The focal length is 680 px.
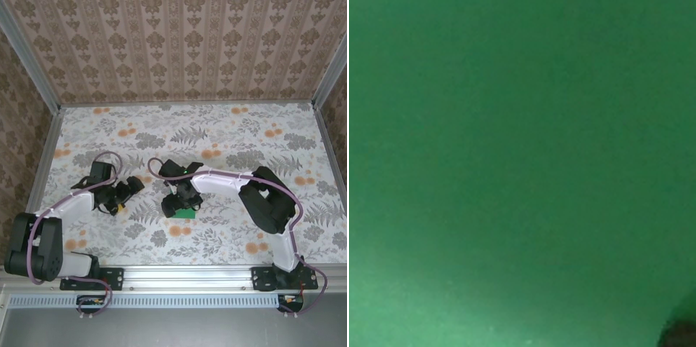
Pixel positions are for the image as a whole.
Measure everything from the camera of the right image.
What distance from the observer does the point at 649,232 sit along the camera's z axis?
0.292 feet

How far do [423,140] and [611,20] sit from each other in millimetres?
26

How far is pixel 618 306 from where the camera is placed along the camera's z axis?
9.4 centimetres

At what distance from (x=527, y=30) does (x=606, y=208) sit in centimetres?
2.5

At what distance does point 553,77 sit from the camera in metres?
0.08

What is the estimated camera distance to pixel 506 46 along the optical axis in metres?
0.08

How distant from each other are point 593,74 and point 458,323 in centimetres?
4.0

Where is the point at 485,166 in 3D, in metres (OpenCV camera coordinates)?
(-0.005, -0.001, 0.085)

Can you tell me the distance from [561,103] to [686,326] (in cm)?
3.6

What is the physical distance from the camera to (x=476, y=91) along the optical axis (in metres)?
0.08

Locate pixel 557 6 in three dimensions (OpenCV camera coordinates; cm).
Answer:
(0.4, -1.9, 7.5)

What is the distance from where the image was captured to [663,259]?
0.09m

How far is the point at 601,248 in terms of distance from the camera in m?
0.09

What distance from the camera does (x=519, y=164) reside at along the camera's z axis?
0.09m

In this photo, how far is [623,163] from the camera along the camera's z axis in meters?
0.09

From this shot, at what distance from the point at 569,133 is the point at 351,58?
0.090 feet

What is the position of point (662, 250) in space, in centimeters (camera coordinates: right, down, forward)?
(1.7, 0.9, 9.0)
